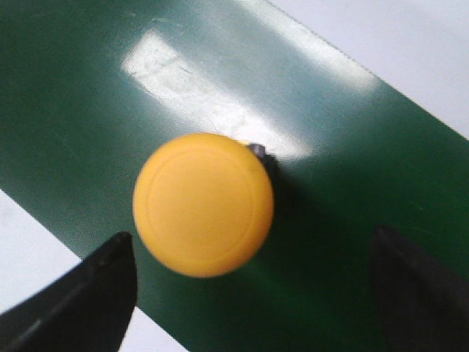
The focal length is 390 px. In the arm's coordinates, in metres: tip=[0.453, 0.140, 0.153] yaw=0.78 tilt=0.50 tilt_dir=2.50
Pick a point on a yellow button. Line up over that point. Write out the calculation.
Yellow button: at (204, 204)
Going straight down, the gripper lands at: (260, 260)
Offset right in the picture ≈ -0.013 m
Offset up in the picture ≈ 0.017 m
Picture right, in the arm's axes = (cos(yaw), sin(yaw)) = (cos(0.78), sin(0.78)) = (0.711, 0.703)
Picture up, in the arm's axes = (-sin(yaw), cos(yaw)) = (-0.703, 0.711)
Move = offset right × picture right + offset up × picture up = -0.013 × (0.711, 0.703) + 0.017 × (-0.703, 0.711) = (-0.021, 0.003) m
New position = tip + move = (0.453, 0.140) + (-0.021, 0.003) = (0.432, 0.143) m
Distance to move = √((-0.021)² + 0.003²) = 0.021 m
Lined up before moving (within 0.02 m)? 0.021 ≥ 0.02, so no
